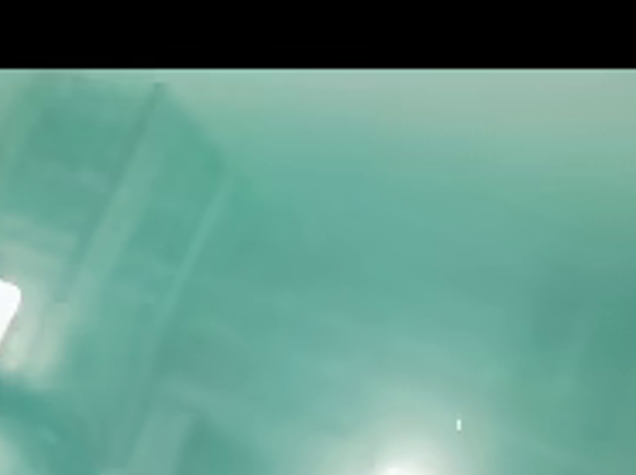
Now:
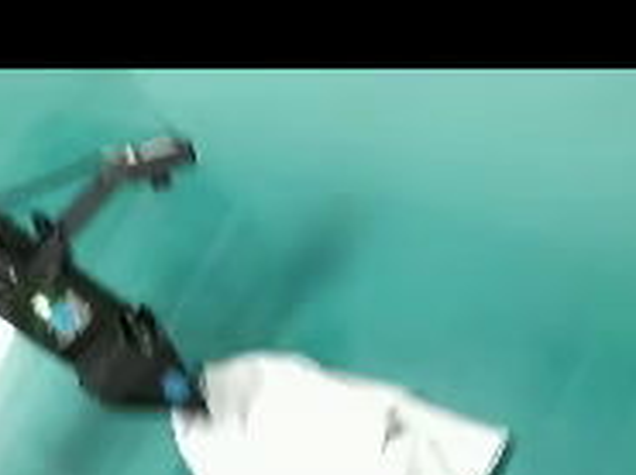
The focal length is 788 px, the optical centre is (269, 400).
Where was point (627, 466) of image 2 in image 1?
[624, 430]
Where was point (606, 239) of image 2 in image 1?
[596, 189]
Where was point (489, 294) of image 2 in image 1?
[473, 254]
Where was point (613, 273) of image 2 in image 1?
[604, 225]
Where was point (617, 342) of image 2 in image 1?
[609, 299]
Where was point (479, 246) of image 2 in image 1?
[461, 203]
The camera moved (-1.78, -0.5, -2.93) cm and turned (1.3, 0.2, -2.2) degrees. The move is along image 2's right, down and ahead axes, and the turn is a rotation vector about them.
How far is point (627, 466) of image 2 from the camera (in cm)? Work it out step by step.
In image 1: (624, 430)
Lens distortion: small
With the camera's turn undone = (624, 430) rotated by (-1.3, -0.2, 2.2) degrees = (619, 461)
Shift in x = 619 - 627 = -8 px, too small to triangulate
Estimated depth ≈ 44.9 cm
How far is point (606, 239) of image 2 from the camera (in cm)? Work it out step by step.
In image 1: (596, 189)
Lens distortion: small
With the camera's turn undone = (596, 189) rotated by (-1.3, -0.2, 2.2) degrees = (598, 221)
Shift in y = 221 - 239 = -18 px
Pixels from centre = 221 - 400 = -179 px
Depth = (focal length · move down - pixels from centre · move ahead) / shift = (788 · (-0.5) - (-179) · (-2.93)) / (-18) = (-394 - 524.47) / (-18) = -918.47 / (-18) = 51.0 cm
